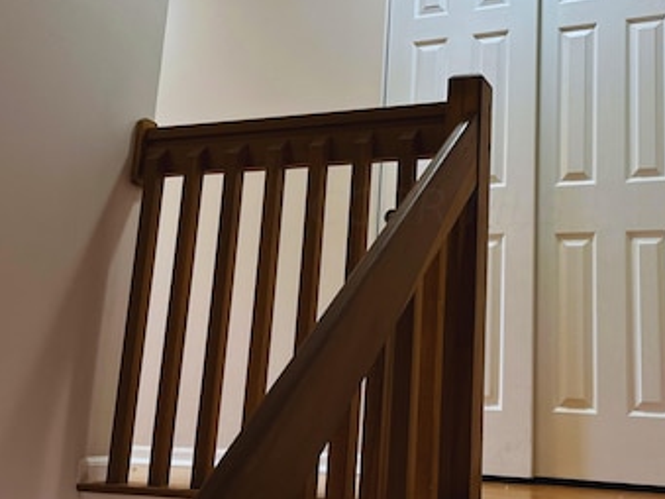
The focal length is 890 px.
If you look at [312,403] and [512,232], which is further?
[512,232]

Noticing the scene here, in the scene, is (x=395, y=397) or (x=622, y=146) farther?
(x=622, y=146)

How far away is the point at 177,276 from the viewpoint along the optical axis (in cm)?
212

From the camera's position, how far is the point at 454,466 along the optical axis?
66.0 inches

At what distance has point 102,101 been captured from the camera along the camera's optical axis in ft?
6.88

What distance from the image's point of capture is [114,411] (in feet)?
6.94

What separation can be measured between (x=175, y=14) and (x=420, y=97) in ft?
3.78

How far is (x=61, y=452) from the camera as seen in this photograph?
6.61 feet

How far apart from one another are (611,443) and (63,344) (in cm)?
165

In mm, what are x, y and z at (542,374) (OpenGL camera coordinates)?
(682, -405, -2851)

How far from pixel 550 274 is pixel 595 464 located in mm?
618

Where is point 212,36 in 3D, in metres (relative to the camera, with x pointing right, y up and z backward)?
(-0.47, 0.85, -3.61)

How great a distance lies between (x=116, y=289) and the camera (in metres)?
2.16

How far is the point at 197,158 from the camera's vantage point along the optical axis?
7.04 feet

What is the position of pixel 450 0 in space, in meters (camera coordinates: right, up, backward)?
(0.44, 0.93, -3.26)

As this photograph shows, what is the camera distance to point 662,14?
2.86 metres

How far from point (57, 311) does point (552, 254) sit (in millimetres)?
1603

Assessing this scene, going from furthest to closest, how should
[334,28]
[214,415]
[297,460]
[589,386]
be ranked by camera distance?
[334,28] > [589,386] > [214,415] > [297,460]

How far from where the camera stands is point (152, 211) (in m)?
2.17

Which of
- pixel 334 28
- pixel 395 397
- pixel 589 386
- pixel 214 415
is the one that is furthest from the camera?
pixel 334 28

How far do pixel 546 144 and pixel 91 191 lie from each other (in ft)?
5.20

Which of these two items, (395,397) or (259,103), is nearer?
(395,397)

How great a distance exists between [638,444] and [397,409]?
5.11 ft
